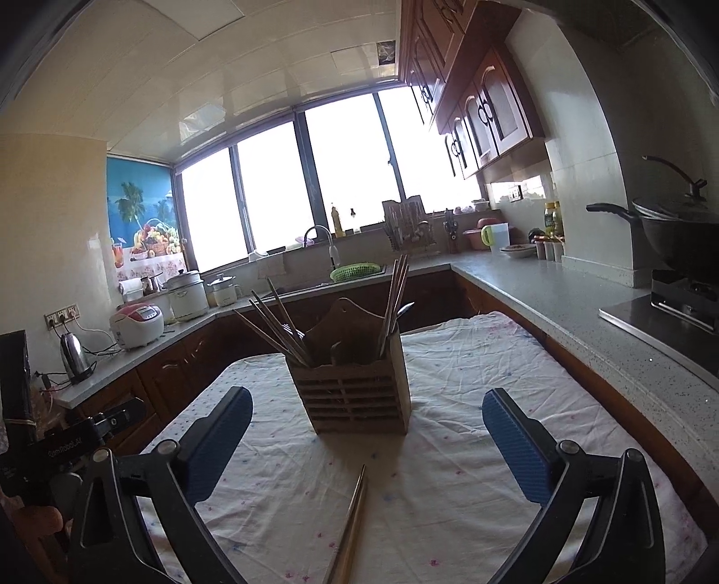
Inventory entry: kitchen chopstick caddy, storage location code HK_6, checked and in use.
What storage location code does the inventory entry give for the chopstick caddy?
HK_6
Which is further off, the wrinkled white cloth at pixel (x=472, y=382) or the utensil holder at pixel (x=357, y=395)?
the wrinkled white cloth
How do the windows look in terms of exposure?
Overexposed, blown out to white
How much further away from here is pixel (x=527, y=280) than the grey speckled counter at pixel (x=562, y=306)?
around 0.225 m
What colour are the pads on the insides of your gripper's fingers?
The pads are blue.
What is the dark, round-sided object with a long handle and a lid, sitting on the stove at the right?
It is a wok.
